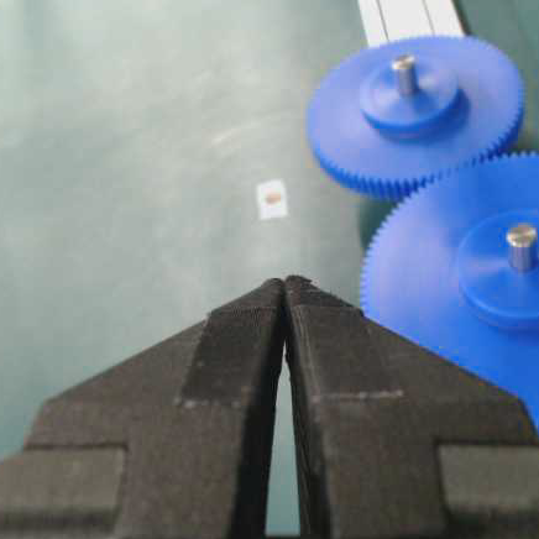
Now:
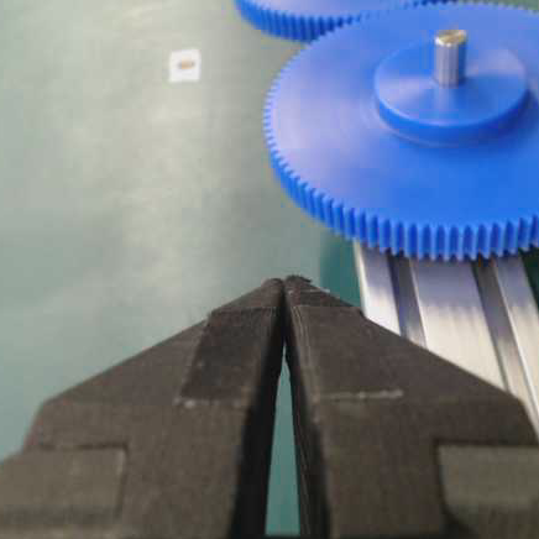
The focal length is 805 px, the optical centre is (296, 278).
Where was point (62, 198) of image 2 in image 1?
hidden
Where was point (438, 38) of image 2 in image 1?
[509, 235]
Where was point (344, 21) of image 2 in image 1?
[419, 184]
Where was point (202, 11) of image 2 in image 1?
[279, 135]
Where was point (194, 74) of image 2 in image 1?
[282, 210]
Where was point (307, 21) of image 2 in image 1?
[384, 184]
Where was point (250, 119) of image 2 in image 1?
[339, 258]
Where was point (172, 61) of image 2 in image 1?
[260, 195]
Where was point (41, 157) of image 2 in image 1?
[160, 310]
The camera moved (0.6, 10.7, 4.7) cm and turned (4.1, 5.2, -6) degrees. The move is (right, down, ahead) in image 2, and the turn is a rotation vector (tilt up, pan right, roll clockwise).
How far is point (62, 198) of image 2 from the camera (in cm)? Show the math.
Match in image 1: hidden, so can't triangulate
Depth ~ 40.4 cm
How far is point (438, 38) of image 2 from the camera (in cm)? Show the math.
Match in image 1: (509, 235)
Lens distortion: small
Without the rotation = (509, 235) rotated by (-4.1, -5.2, 6) degrees = (433, 311)
Parallax in y = 311 - 38 = 273 px
Pixels from centre = 311 - 278 = 33 px
Depth = (focal length * move down - pixels from centre * move ahead) / parallax = (805 * 10.7 - 33 * 4.7) / 273 = (8613.5 - 155.1) / 273 = 8458.4 / 273 = 31.0 cm
